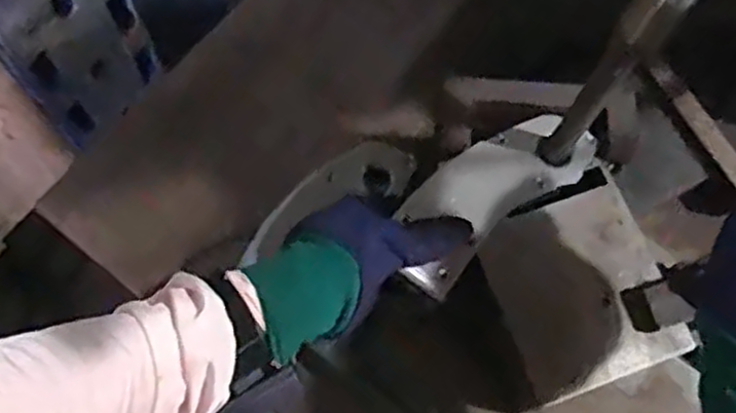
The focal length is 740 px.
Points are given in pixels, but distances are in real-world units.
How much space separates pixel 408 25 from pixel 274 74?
0.140 m

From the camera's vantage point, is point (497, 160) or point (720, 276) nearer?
point (720, 276)

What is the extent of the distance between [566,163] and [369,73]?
0.248 meters

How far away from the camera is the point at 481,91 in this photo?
52.2 centimetres

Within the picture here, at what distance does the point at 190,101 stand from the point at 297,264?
296 mm

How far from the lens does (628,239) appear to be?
52.2cm

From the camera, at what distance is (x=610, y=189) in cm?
53.6

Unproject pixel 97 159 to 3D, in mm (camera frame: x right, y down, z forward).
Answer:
(-247, -43, 674)

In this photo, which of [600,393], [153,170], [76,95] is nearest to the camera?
[600,393]

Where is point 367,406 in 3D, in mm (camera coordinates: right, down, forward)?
(-1, 354, 1308)

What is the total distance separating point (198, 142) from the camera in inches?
27.08

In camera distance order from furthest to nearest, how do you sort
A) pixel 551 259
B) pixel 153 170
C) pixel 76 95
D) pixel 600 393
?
pixel 76 95 → pixel 153 170 → pixel 600 393 → pixel 551 259

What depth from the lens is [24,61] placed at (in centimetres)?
76.4

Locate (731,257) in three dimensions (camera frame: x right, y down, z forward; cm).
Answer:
(16.5, 2.3, 33.5)

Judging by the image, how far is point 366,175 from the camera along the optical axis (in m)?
0.611

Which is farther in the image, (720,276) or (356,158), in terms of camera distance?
(356,158)

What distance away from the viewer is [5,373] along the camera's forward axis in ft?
1.191

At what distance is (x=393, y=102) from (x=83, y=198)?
299 mm

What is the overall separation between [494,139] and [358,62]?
0.730 feet

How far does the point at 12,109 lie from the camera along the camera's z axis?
109.6 centimetres

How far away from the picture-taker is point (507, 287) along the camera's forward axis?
50.6 cm

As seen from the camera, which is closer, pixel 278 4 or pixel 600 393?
pixel 600 393

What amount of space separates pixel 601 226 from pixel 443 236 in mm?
119
